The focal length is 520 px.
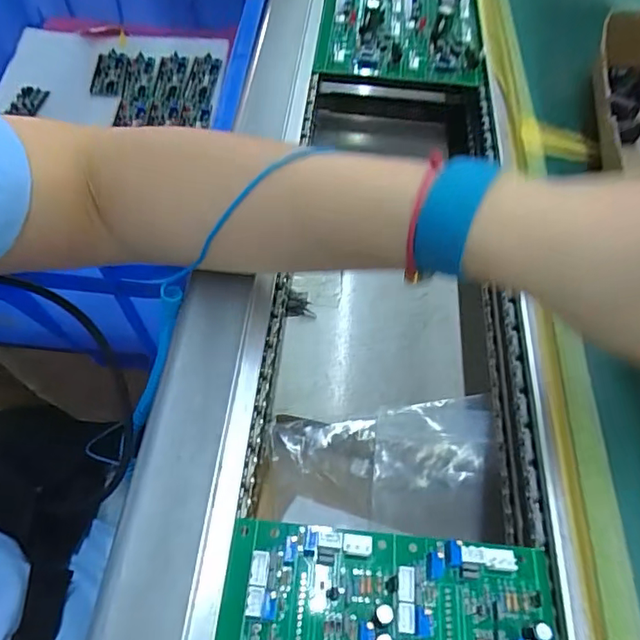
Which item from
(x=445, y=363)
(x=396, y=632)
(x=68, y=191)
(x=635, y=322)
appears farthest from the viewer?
(x=445, y=363)

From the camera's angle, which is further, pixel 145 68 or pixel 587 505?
pixel 145 68

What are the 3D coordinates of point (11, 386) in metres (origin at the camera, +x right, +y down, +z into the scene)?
(-0.614, 0.133, 1.020)

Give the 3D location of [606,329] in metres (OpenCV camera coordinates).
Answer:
(0.102, 0.003, 0.185)

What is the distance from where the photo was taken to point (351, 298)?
16.46 inches

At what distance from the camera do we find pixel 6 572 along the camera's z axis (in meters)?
0.299

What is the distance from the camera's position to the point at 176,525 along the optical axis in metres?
0.211

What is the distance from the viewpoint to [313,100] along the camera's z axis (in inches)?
15.91

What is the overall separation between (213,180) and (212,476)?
13.8 centimetres

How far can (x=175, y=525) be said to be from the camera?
8.31 inches

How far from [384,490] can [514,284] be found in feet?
0.592

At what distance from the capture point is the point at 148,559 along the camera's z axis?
206mm

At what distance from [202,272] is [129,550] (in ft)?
0.440

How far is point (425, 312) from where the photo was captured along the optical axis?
414 mm

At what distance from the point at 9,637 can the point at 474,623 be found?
0.237 m

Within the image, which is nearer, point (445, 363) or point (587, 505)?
point (587, 505)

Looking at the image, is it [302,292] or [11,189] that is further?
[302,292]

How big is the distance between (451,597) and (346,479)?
0.384 feet

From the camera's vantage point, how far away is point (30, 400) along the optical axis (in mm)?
1029

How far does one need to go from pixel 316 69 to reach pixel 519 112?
0.523 feet

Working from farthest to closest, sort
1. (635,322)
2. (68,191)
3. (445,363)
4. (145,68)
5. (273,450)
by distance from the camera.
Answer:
(145,68) > (445,363) > (273,450) > (68,191) > (635,322)

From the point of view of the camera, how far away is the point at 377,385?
1.234ft

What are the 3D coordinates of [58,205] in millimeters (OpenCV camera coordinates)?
(-125, -55, 244)
